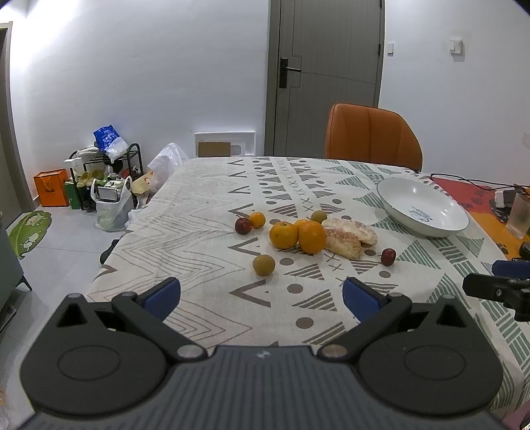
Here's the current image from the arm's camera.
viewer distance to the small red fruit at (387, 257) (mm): 302
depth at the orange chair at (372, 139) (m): 0.911
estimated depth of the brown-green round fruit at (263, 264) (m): 0.282
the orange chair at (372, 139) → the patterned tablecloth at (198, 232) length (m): 0.857
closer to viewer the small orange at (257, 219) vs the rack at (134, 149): small orange
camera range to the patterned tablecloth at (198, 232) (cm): 35.3
